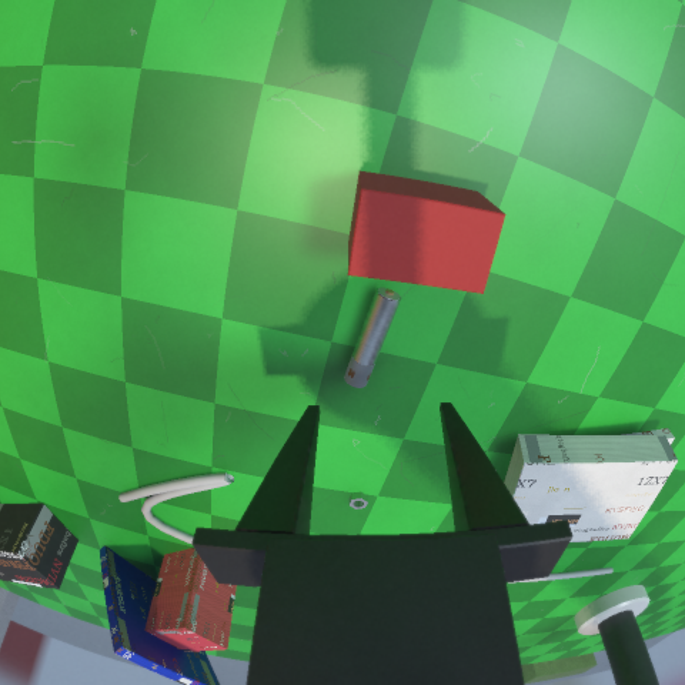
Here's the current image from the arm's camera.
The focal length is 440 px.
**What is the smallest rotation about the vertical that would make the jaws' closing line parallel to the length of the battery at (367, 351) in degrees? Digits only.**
70

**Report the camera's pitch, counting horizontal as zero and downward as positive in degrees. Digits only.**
58

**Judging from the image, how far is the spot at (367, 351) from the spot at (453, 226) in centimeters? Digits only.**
6.9

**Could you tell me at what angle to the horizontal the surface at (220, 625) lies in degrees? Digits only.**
90

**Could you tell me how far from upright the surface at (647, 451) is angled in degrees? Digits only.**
0

